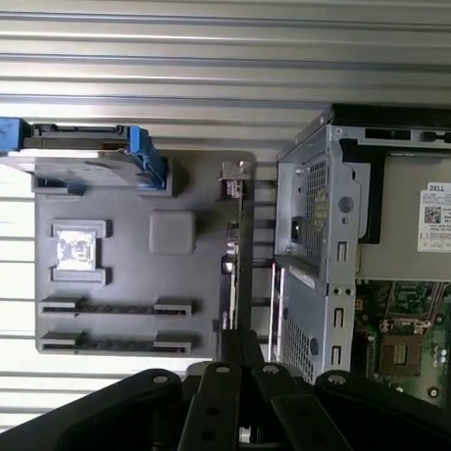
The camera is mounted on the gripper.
- the square silver processor chip aperture needed: 36 mm.
- the square silver processor chip camera distance: 368 mm.
